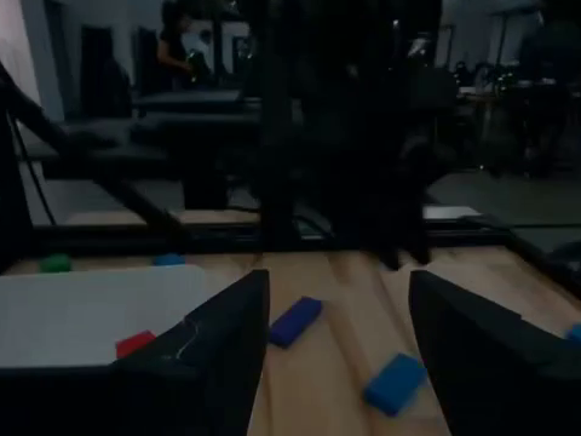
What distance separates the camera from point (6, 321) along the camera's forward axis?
33.6 cm

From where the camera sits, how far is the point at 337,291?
48.2cm

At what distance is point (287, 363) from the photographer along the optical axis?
36.4 centimetres

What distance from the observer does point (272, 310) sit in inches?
17.44

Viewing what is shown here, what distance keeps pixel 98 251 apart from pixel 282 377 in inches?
13.65

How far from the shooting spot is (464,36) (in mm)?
4412

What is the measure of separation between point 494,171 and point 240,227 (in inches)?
171.67

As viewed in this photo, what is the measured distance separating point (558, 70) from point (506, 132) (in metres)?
0.804

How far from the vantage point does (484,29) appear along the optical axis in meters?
4.299

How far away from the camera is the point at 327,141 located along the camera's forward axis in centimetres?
26.7

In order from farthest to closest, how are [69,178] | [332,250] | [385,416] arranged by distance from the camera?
[69,178], [332,250], [385,416]

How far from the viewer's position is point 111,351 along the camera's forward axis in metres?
0.362

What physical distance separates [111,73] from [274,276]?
3.735 metres

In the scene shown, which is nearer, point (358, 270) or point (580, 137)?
point (358, 270)

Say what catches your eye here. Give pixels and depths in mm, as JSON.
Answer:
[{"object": "purple bar", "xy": [295, 321], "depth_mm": 406}, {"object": "blue block", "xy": [395, 382], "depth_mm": 326}]

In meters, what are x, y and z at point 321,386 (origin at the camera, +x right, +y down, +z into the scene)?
(0.027, 0.146, 0.337)

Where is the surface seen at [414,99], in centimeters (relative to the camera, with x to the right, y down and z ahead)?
(8.3, -7.9, 25.9)

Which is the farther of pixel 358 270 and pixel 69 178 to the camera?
pixel 69 178
